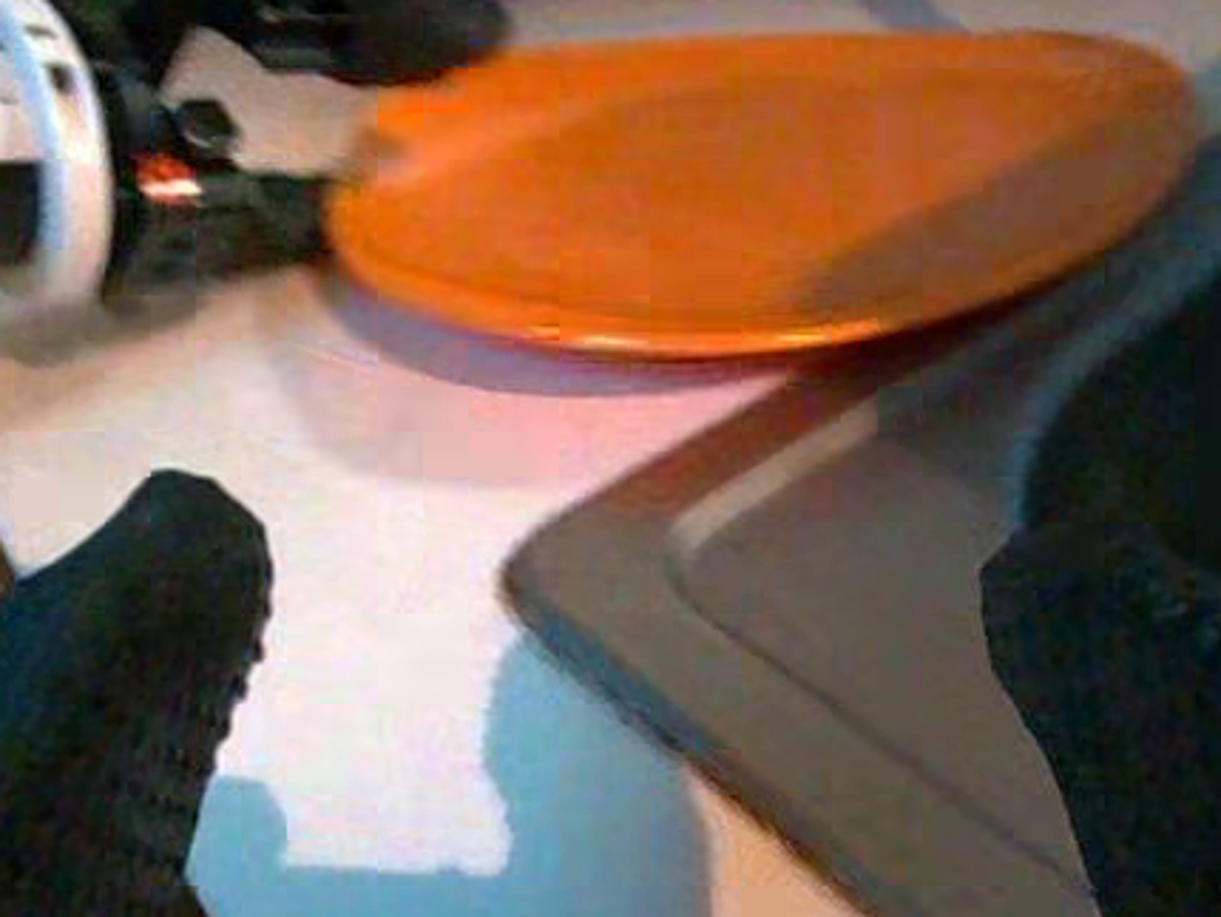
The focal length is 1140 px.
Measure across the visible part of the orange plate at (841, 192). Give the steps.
True size ≈ 21.9 cm
Opposite edges: (330, 212), (1175, 179)
Size in pixels = sqrt((1175 - 330)^2 + (212 - 179)^2) = 846 px
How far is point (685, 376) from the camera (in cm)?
25.8
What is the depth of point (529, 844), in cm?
16.9
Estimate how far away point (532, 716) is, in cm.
18.8
